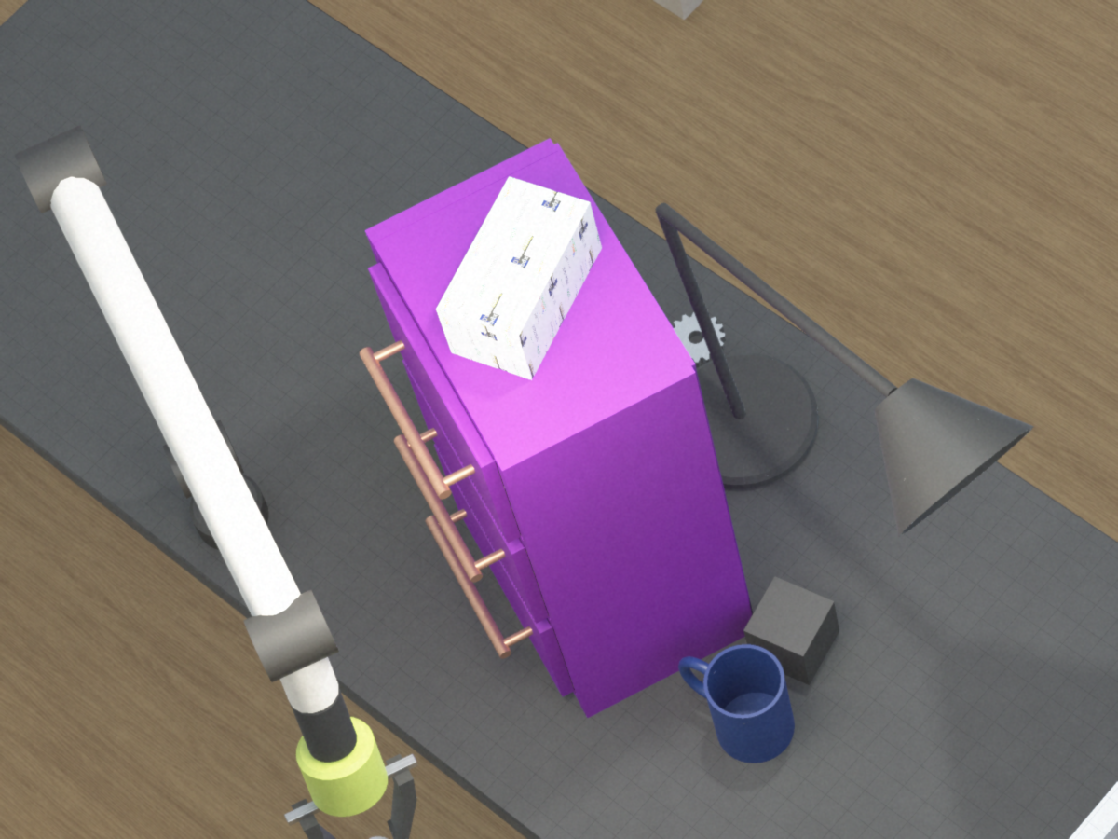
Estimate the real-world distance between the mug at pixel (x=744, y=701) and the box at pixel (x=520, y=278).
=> around 55 cm
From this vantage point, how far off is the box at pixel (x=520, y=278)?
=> around 268 cm
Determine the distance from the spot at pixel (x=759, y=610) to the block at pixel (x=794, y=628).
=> around 4 cm
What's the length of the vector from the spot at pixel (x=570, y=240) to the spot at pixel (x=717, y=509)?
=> around 31 cm
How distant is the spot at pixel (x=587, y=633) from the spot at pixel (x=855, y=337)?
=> around 138 cm
